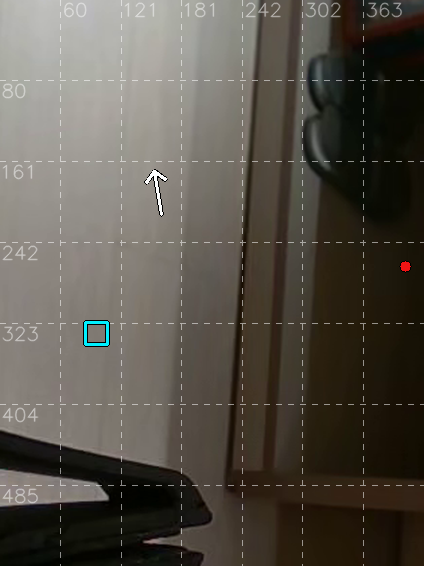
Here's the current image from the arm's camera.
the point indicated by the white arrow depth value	1.14 metres.
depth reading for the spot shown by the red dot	1.50 metres.
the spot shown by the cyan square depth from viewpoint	1.03 metres.
